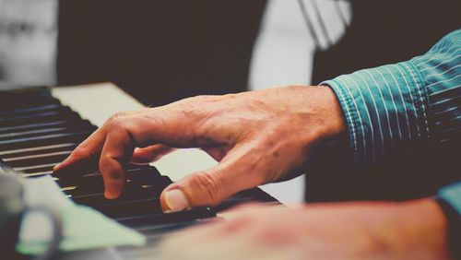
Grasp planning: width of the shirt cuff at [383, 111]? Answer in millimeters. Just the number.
65
